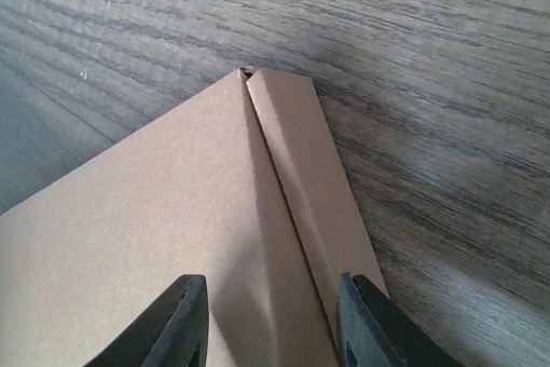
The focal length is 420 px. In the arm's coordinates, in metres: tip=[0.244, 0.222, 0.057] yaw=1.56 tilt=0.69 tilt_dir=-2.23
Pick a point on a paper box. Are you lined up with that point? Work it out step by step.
Paper box: pixel (230, 191)
Where the gripper would land if lowered straight down: (276, 297)
Error right in the image ≈ -0.019 m
Error up in the image ≈ 0.022 m
Image right, in the arm's axes = (cos(yaw), sin(yaw)) = (cos(1.56), sin(1.56)) = (0.011, 1.000)
Image up, in the arm's axes = (-sin(yaw), cos(yaw)) = (-1.000, 0.011)
Move = error right * image right + error up * image up = -0.019 * (0.011, 1.000) + 0.022 * (-1.000, 0.011) = (-0.022, -0.019) m
New position = tip + move = (0.244, 0.222) + (-0.022, -0.019) = (0.222, 0.203) m
Length of the move = sqrt((-0.022)^2 + (-0.019)^2) = 0.029 m
Lined up (within 0.02 m)? 0.029 >= 0.02, so no
